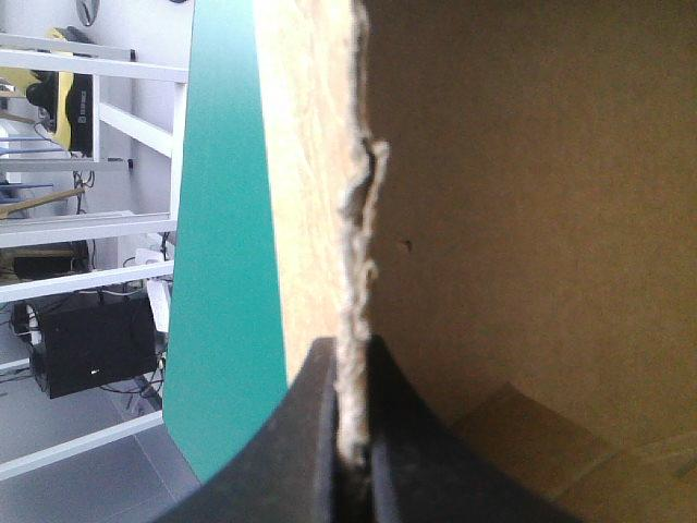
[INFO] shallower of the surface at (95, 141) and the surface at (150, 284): The surface at (150, 284).
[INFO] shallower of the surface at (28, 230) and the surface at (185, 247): The surface at (185, 247).
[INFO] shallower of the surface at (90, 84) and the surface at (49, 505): The surface at (49, 505).
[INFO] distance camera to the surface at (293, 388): 9 cm.
